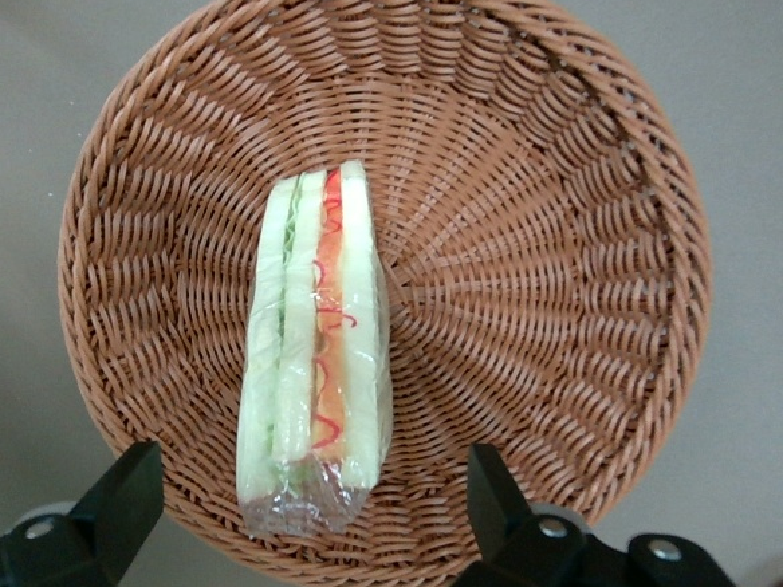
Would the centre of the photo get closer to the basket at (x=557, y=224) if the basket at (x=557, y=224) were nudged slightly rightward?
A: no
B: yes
A
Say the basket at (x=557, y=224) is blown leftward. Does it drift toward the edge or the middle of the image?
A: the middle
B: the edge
A
